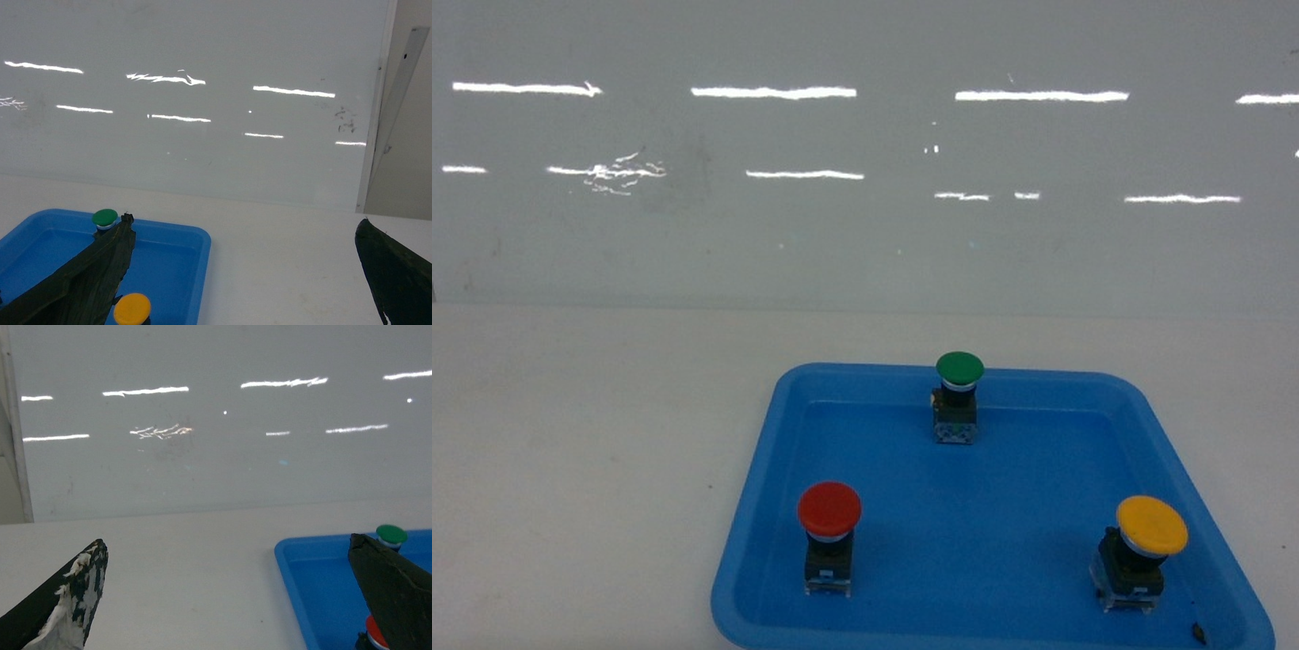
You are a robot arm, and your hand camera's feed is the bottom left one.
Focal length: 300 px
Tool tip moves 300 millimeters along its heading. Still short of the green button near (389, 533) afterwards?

no

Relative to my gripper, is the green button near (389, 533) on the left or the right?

Right, that's it.

